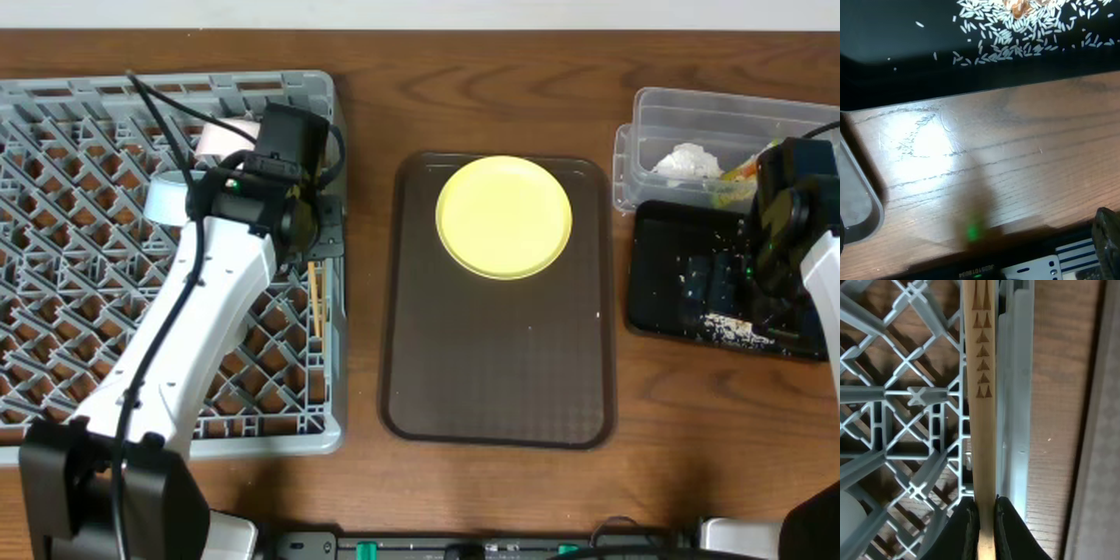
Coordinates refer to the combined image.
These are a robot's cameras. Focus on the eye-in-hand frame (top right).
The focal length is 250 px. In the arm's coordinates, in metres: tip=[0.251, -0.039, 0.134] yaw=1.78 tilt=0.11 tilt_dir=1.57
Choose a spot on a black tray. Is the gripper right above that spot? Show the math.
Black tray: pixel (872, 70)
Going straight down, the gripper lands at: (946, 106)
Error right in the image: about -0.060 m
Error up in the image: about 0.034 m
Image right, in the arm's axes = (cos(yaw), sin(yaw)) = (cos(1.78), sin(1.78)) = (-0.208, 0.978)
Image up, in the arm's axes = (-sin(yaw), cos(yaw)) = (-0.978, -0.208)
Move = error right * image right + error up * image up = -0.060 * (-0.208, 0.978) + 0.034 * (-0.978, -0.208) = (-0.021, -0.066) m
New position = tip + move = (0.251, -0.039) + (-0.021, -0.066) = (0.230, -0.105) m
Length of the move = sqrt((-0.021)^2 + (-0.066)^2) = 0.069 m
Lined up (within 0.02 m)? 0.069 >= 0.02, so no
